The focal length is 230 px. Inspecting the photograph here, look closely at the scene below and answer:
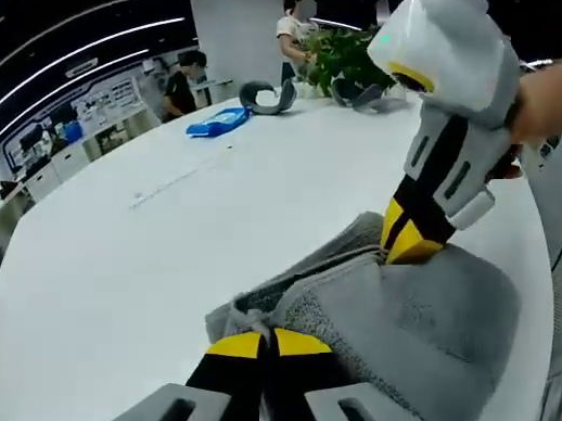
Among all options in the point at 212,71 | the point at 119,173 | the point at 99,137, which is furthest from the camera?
the point at 99,137

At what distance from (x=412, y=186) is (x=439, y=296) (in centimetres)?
8.1

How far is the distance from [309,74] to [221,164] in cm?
53.9

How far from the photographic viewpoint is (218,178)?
34.7cm

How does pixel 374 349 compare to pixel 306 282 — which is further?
pixel 306 282

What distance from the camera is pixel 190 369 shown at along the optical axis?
5.03 inches

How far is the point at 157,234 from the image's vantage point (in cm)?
25.5

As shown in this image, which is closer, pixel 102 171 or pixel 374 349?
pixel 374 349

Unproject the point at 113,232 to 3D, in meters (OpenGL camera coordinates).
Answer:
(-0.247, -0.029, -0.273)

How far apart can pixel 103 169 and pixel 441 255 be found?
0.777m

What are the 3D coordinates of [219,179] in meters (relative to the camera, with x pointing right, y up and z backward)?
(-0.094, 0.048, -0.344)

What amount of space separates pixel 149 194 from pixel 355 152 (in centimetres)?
35.7

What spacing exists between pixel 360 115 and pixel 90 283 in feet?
2.230

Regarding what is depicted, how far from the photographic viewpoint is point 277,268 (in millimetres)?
199

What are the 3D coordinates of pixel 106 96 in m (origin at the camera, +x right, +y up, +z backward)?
(-4.395, 3.037, -4.065)

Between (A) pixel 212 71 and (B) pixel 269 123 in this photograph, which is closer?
(B) pixel 269 123

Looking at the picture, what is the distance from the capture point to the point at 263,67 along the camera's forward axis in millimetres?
2682

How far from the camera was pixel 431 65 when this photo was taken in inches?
2.63

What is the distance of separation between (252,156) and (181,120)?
0.582 metres

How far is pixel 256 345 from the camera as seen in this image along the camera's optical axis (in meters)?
0.087

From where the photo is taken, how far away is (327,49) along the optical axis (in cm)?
63.9

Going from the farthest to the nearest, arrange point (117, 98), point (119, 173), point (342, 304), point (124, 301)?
point (117, 98) → point (119, 173) → point (124, 301) → point (342, 304)

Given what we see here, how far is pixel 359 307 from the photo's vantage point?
111mm
